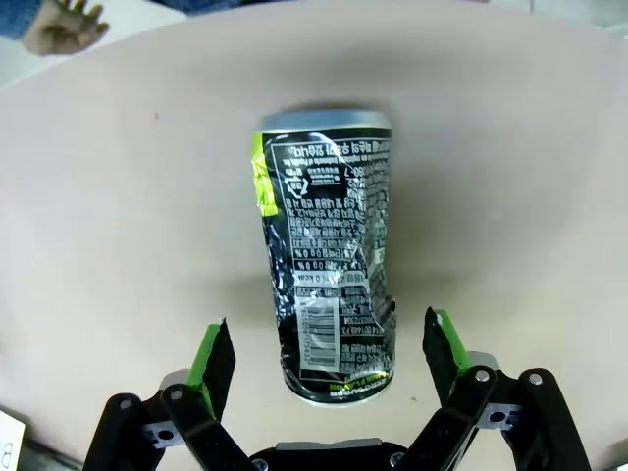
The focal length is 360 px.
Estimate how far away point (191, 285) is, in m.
0.178
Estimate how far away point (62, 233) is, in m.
0.182
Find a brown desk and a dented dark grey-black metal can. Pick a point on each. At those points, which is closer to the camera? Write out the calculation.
Brown desk: pixel (119, 217), depth ≈ 17.3 cm
Dented dark grey-black metal can: pixel (326, 257), depth ≈ 12.1 cm
Depths: 12.1 < 17.3
Closer to the camera: dented dark grey-black metal can
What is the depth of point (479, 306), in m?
0.162
